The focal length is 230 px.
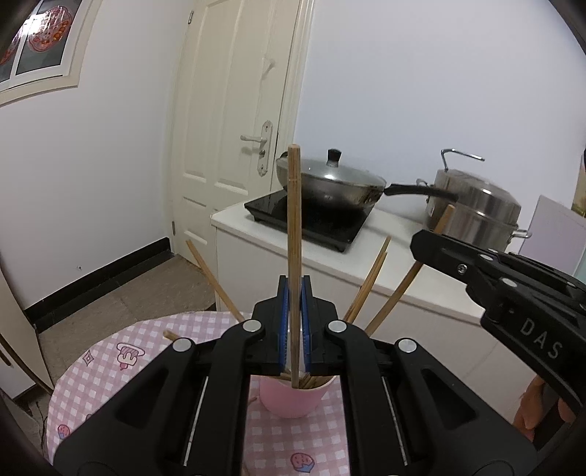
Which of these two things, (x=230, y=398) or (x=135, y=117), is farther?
(x=135, y=117)

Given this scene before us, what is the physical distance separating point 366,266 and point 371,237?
0.161m

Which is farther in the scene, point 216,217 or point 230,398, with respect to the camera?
point 216,217

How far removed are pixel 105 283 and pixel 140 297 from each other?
337 millimetres

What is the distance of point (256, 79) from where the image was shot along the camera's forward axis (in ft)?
2.917

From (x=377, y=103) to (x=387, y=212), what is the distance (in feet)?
1.387

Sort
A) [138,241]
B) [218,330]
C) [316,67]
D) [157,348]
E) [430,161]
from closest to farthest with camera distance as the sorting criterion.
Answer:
[157,348] → [218,330] → [430,161] → [316,67] → [138,241]

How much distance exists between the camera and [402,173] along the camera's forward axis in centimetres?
75.7

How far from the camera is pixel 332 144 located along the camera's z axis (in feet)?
2.780

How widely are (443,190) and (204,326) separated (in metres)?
0.523

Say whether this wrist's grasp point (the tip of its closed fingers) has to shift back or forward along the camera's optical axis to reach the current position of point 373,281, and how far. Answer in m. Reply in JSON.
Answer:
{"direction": "forward", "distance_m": 0.089}

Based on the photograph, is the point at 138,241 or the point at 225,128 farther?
the point at 138,241

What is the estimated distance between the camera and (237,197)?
3.781ft

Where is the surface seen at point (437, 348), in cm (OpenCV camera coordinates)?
(31.7, 27.3, 37.5)

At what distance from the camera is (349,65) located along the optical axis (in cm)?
70.0

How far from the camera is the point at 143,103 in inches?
41.27

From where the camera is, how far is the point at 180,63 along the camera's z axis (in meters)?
1.057

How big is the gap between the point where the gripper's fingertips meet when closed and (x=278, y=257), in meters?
0.366

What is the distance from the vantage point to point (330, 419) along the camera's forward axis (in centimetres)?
21.5

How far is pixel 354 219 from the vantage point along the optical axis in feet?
1.946

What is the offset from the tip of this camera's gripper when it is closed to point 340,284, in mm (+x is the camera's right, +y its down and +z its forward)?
(93, 84, 315)

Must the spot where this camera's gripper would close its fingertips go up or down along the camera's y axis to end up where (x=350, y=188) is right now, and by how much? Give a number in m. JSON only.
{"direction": "up", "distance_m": 0.120}

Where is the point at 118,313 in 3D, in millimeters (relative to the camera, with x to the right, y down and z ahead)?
(-1051, 523, 970)

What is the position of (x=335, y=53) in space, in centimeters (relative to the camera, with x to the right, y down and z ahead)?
(16.0, -68.9, 70.3)

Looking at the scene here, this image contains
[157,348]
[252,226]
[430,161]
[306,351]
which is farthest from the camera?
[430,161]

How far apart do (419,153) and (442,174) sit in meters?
0.266

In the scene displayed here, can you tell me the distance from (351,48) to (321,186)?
644mm
